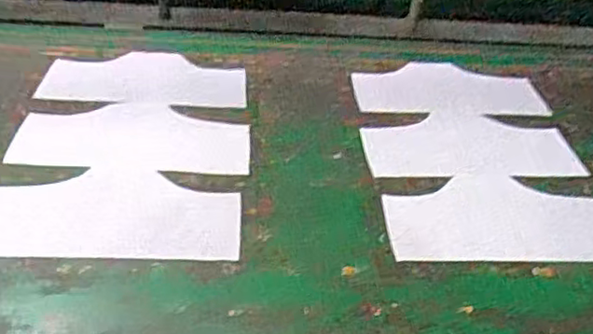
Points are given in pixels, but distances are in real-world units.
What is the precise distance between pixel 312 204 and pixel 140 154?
0.245 m

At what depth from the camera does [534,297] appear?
67.8 cm

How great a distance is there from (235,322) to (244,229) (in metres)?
0.134

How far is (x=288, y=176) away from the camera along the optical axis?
31.81 inches

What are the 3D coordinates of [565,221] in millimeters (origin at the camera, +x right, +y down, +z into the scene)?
(350, 71, 786)

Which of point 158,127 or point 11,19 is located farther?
point 11,19

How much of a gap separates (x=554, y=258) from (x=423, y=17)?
2.128ft

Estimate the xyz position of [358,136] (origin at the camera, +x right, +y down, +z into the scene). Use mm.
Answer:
(91, -45, 890)

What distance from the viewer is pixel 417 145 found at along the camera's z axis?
0.913 metres

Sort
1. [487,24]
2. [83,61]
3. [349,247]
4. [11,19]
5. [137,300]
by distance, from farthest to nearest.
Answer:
1. [487,24]
2. [11,19]
3. [83,61]
4. [349,247]
5. [137,300]

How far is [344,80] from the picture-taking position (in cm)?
102.0

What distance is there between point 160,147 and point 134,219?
13.8 cm

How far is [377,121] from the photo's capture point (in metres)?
0.923

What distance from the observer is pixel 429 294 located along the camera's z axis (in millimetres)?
668

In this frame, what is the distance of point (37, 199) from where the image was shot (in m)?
0.742

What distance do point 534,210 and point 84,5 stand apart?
0.888 metres

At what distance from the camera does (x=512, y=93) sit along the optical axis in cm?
103.2

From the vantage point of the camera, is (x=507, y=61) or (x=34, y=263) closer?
(x=34, y=263)

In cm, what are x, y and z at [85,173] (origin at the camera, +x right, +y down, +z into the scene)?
(-27.4, 0.9, 78.4)

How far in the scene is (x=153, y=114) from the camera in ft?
2.930

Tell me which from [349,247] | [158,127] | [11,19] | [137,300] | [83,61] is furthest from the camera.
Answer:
[11,19]

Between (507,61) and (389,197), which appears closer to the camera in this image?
(389,197)

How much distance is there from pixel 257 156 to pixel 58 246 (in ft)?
0.926
